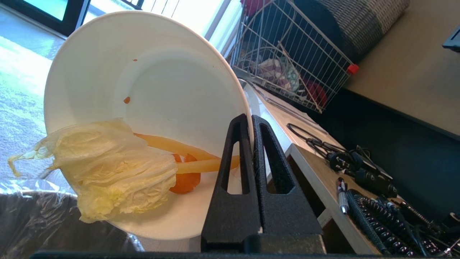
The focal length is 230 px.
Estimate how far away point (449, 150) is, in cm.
61.1
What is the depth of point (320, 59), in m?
0.912
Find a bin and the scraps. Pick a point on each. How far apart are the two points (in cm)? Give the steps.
Bin: pixel (43, 223), depth ~ 23.5 cm
Scraps: pixel (115, 169), depth ~ 14.9 cm
Difference in the image plane ~ 13.5 cm
Depth difference = 23.5 - 14.9 = 8.6 cm
Straight-line distance = sqrt(difference in the image plane**2 + depth difference**2) = sqrt(13.5**2 + 8.6**2) = 16.0 cm
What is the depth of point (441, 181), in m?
0.606
